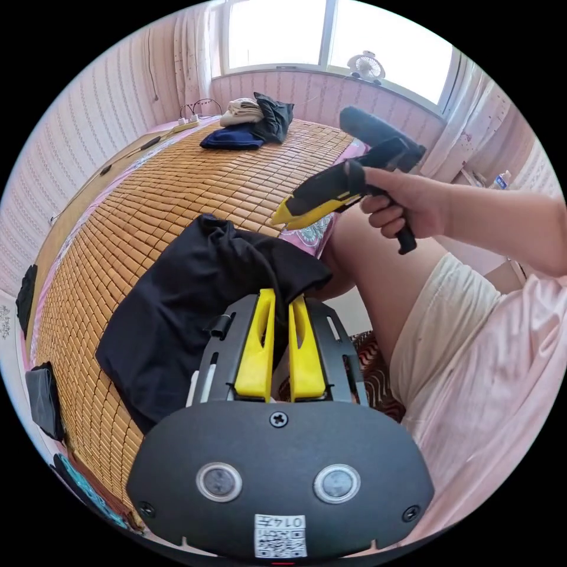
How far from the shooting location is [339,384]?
0.060 m

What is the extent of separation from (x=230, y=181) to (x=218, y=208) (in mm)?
121

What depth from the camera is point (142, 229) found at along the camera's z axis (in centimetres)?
34.7

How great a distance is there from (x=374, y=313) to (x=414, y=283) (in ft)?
0.292

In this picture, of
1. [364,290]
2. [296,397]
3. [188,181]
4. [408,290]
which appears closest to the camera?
[296,397]

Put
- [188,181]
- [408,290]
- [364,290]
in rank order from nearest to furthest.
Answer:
[408,290] < [364,290] < [188,181]

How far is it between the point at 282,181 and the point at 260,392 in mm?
501

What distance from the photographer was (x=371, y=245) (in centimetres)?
27.8

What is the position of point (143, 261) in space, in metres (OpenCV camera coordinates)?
(-0.337, -0.066, 0.307)

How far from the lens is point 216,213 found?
358mm

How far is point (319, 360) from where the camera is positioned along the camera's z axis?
71 mm

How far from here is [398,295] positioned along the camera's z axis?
0.746 feet

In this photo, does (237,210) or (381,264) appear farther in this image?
(237,210)

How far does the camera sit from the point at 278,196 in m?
0.389

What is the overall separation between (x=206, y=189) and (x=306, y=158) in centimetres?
35.9

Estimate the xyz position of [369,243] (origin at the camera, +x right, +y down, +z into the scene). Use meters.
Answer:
(0.157, -0.086, 0.281)

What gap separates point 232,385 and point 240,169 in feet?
1.904

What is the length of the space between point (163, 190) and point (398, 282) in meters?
0.689

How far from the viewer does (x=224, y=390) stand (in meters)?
0.056

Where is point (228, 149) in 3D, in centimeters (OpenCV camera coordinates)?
(-22.8, -55.7, 49.9)

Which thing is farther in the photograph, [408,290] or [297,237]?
[297,237]

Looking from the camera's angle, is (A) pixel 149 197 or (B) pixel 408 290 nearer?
(B) pixel 408 290

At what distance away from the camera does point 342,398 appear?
2.17 inches
